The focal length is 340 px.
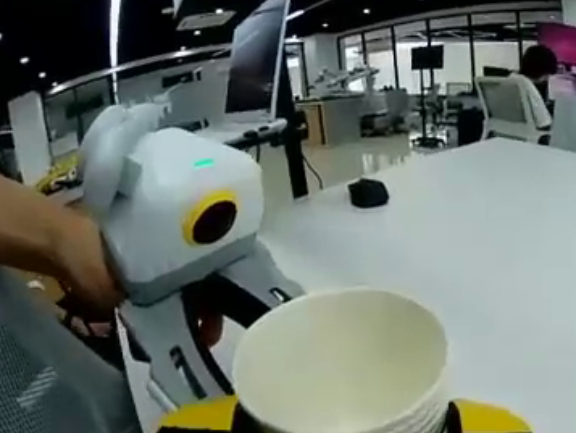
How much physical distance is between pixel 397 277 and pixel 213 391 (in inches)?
11.24

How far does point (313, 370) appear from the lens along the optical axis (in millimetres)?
107

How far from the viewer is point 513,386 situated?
0.193m

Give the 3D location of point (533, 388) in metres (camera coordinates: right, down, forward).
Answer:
(0.181, 0.132, 0.184)

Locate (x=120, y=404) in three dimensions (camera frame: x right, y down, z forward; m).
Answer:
(-0.165, 0.170, 0.256)

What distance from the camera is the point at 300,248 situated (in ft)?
1.612

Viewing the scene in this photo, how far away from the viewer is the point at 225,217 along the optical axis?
155mm

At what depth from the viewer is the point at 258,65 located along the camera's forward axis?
2.057ft

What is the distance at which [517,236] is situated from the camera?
395mm

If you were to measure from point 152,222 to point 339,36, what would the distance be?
20.610 ft

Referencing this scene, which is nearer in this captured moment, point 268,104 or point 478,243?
point 478,243

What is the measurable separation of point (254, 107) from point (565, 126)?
1.050m

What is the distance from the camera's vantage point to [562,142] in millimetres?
883

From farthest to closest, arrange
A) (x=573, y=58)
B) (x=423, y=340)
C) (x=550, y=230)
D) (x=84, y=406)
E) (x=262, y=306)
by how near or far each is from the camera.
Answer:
(x=573, y=58), (x=550, y=230), (x=84, y=406), (x=262, y=306), (x=423, y=340)

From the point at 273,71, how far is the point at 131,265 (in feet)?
1.653

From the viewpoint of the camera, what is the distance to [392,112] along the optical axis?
4.571 meters

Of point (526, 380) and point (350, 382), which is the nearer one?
point (350, 382)

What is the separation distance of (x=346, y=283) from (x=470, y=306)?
0.474 feet

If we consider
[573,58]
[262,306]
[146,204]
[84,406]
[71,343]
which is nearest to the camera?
[146,204]

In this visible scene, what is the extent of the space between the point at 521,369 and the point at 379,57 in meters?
6.069

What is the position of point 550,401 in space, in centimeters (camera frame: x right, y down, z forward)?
(18.7, 13.7, 16.6)

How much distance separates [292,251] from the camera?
0.490 metres

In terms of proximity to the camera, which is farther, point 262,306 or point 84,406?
point 84,406
